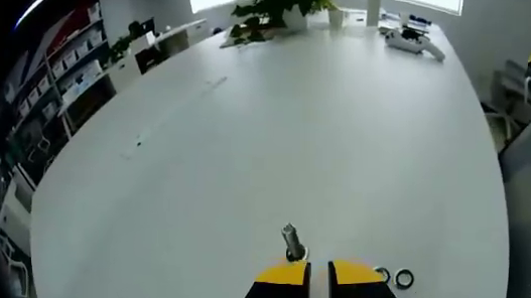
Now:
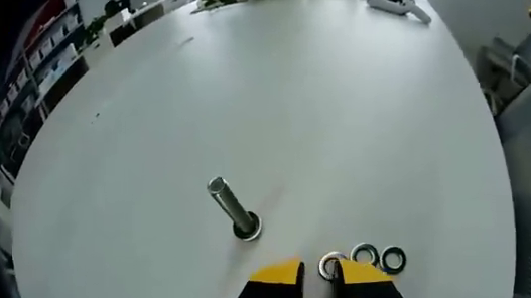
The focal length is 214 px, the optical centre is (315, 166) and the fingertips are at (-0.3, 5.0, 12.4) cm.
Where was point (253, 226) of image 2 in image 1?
[302, 253]
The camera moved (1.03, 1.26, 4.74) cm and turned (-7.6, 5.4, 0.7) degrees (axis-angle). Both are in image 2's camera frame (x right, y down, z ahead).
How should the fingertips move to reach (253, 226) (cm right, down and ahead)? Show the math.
In image 1: (302, 253)
Lens distortion: too large to triangulate
Depth by eye ~ 13.0 cm
Right of the camera ~ -4.0 cm
Down from the camera ~ 3.9 cm
From the fingertips = (right, down, depth) - fingertips = (-4.0, 3.9, 13.0) - (-0.3, 5.0, 12.4) = (-3.7, -1.1, 0.6) cm
Would the fingertips close on that exact spot? maybe
